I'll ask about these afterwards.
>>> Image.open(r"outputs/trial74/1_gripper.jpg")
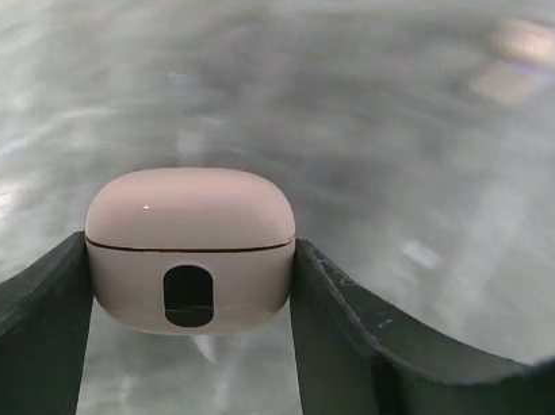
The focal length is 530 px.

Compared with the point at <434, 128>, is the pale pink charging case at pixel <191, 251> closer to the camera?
Yes
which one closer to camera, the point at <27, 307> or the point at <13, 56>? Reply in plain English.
The point at <27, 307> is closer.
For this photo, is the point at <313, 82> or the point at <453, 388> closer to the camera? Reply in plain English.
Closer: the point at <453, 388>
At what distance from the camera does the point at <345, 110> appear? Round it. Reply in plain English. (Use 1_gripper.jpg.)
I'd say 18 cm.
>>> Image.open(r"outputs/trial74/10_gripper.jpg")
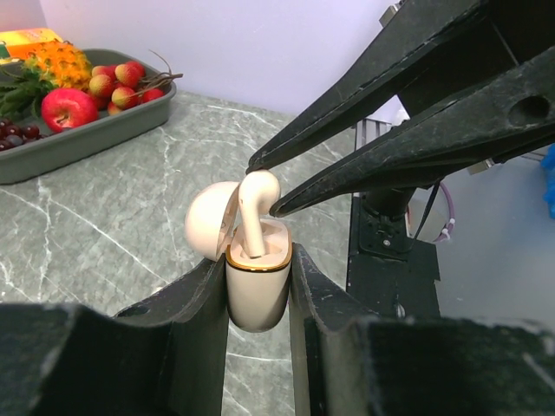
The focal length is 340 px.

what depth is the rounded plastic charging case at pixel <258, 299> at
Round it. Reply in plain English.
Depth: 11 cm.
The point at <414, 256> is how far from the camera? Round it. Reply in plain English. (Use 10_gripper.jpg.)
Around 47 cm.
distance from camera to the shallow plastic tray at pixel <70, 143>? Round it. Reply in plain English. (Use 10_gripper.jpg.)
Roughly 48 cm from the viewpoint.
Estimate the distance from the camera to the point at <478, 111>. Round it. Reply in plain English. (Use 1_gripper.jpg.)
It's about 20 cm away.
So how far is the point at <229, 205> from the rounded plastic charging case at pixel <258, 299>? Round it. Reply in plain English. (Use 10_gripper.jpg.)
About 3 cm apart.
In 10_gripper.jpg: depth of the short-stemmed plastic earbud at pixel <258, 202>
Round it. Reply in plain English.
Roughly 12 cm from the viewpoint.
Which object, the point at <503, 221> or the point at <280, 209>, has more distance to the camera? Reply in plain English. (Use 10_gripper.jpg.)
The point at <503, 221> is the farther one.
